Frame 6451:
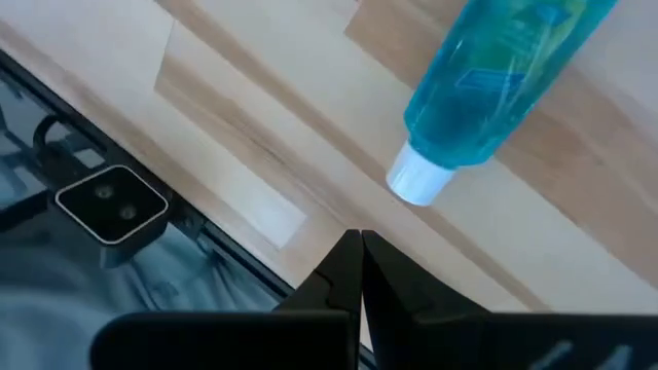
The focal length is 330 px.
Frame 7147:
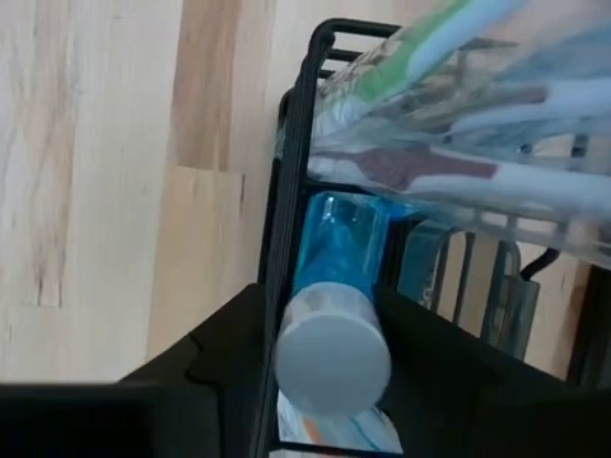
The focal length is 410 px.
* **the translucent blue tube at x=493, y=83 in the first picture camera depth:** 10.4 cm
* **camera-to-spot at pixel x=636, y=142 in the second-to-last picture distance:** 11.4 cm
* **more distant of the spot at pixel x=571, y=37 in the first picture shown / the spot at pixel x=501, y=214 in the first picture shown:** the spot at pixel x=501, y=214 in the first picture shown
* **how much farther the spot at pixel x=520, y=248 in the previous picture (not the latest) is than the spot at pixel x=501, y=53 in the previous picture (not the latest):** 4.6 cm
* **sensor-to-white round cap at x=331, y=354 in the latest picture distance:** 7.5 cm
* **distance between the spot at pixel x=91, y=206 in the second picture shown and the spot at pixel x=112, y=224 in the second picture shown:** 1.3 cm
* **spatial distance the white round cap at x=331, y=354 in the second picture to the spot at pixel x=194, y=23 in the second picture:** 17.7 cm
